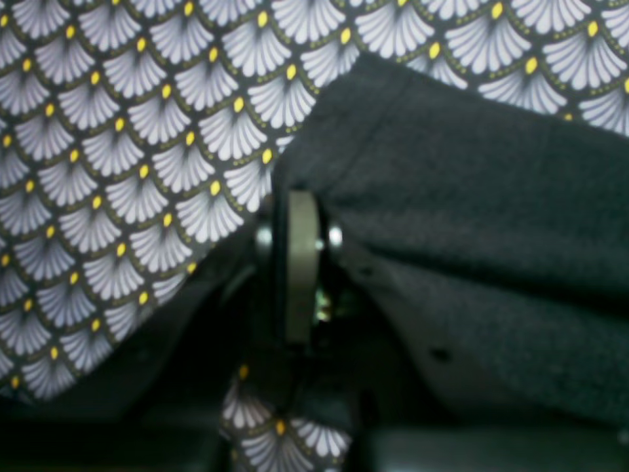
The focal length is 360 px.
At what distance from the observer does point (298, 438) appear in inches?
6.33

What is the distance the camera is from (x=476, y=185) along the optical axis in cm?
14.8

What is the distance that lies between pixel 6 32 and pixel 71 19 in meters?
0.038

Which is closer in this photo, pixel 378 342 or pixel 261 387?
pixel 378 342

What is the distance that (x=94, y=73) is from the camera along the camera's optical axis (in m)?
0.171

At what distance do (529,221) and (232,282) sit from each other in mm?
122

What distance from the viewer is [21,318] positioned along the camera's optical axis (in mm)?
170

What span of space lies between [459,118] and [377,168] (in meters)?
0.040

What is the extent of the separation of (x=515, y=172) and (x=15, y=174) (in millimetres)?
236

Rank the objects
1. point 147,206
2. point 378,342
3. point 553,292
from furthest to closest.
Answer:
point 147,206, point 553,292, point 378,342

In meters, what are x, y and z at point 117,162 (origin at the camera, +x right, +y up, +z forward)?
(-0.097, 0.036, 0.169)

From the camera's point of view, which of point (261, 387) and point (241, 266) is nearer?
point (241, 266)

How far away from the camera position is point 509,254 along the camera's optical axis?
0.471 feet

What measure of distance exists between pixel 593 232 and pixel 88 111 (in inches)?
9.04

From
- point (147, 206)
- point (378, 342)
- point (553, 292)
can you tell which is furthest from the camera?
point (147, 206)

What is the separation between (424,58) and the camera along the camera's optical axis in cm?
15.9

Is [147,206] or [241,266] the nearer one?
[241,266]

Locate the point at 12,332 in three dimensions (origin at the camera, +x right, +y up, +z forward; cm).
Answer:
(-15.6, -4.9, 17.0)

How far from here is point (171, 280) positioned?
0.166m

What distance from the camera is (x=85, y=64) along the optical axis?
0.171 m

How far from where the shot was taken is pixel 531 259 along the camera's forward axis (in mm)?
142

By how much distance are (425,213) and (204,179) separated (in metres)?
0.100

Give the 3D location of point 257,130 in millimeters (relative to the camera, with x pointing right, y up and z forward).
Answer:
(-27, 49, 164)
